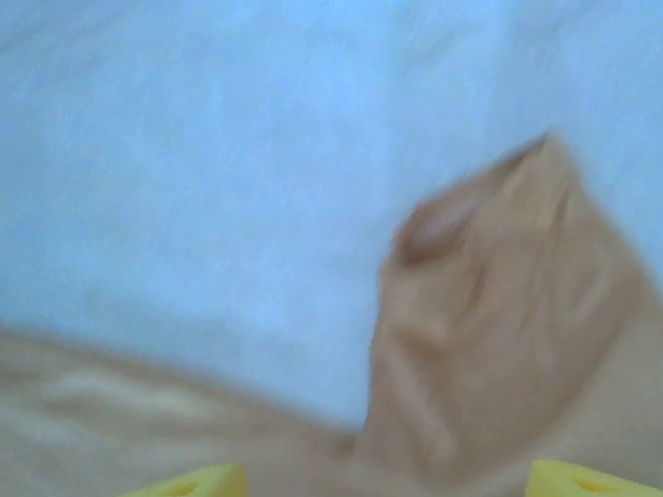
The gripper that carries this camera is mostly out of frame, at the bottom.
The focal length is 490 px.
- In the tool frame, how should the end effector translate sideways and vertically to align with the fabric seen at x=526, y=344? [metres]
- It's 0.065m right and 0.042m down.
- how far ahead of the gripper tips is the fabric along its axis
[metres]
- Approximately 0.122m.
